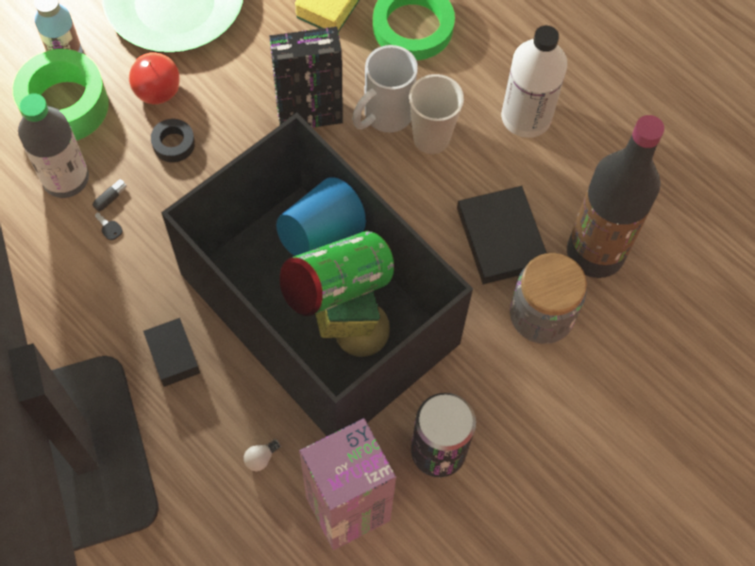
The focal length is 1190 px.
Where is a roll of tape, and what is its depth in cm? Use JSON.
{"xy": [419, 45], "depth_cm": 161.7}
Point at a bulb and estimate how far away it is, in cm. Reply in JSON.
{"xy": [260, 455], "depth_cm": 137.8}
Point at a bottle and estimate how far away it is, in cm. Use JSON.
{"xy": [534, 84], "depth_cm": 147.6}
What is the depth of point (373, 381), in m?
1.300
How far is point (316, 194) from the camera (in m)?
1.378
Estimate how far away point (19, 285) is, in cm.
148.8
